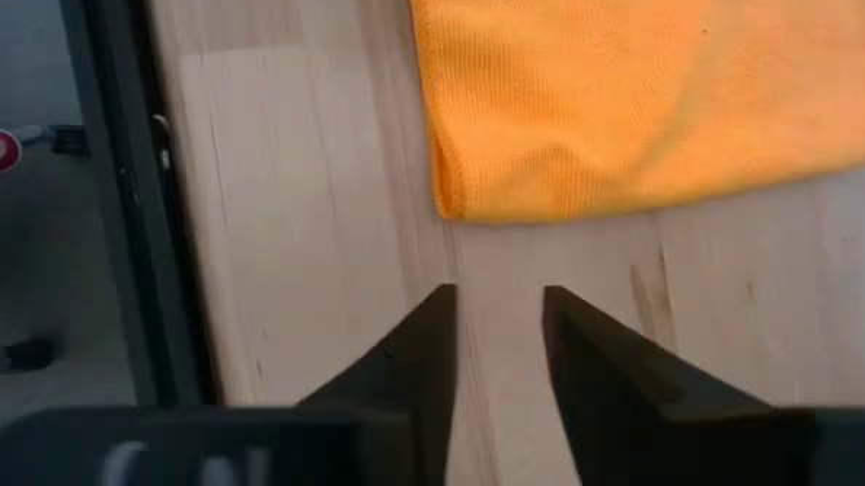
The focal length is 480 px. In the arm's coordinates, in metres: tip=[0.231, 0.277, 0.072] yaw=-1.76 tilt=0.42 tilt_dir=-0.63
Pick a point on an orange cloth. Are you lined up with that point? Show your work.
Orange cloth: at (645, 85)
Where the gripper would land: (453, 270)
Offset right in the image ≈ 0.082 m
Offset up in the image ≈ 0.080 m
Image right, in the arm's axes = (cos(yaw), sin(yaw)) = (cos(-1.76), sin(-1.76)) = (-0.188, -0.982)
Image up, in the arm's axes = (-sin(yaw), cos(yaw)) = (0.982, -0.188)
Move = offset right * image right + offset up * image up = 0.082 * (-0.188, -0.982) + 0.080 * (0.982, -0.188) = (0.063, -0.096) m
Goal = tip + move = (0.231, 0.277) + (0.063, -0.096) = (0.294, 0.181) m
Distance to move = sqrt(0.063^2 + (-0.096)^2) = 0.115 m
Lined up (within 0.02 m)? 0.115 >= 0.02, so no
